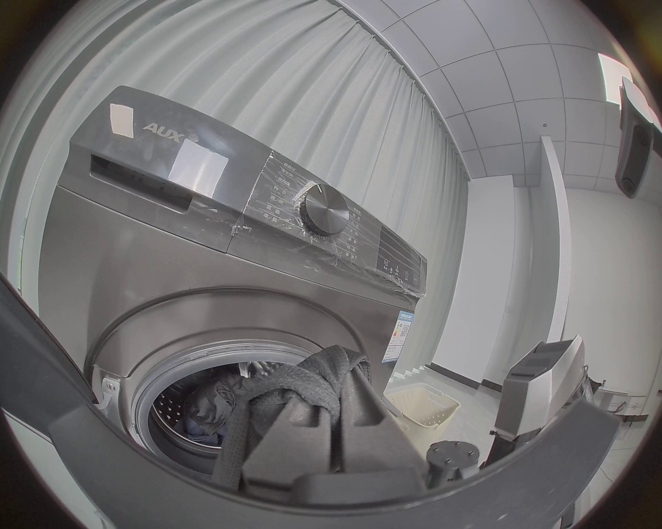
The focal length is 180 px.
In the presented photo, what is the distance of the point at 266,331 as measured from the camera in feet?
0.652

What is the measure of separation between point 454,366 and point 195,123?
2.921m

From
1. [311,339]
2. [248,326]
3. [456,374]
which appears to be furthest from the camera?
[456,374]

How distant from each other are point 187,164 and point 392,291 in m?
0.327

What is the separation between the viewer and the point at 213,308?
0.529 feet

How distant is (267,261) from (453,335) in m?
2.721

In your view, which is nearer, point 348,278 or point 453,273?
point 348,278

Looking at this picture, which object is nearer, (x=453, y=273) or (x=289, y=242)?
(x=289, y=242)

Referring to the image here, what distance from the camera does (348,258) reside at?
229mm

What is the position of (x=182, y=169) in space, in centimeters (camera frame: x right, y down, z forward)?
(-12.8, -8.3, 11.9)

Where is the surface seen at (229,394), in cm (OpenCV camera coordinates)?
(-23.7, 31.2, 33.5)

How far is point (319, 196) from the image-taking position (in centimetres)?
19.3

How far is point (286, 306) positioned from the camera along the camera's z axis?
0.206 meters

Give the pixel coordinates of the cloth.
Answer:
(297, 379)

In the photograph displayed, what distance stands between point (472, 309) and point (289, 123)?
8.964ft

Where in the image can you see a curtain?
(311, 90)

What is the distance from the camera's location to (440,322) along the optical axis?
205.7 cm

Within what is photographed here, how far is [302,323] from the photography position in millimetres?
223

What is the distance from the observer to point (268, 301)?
0.193 m
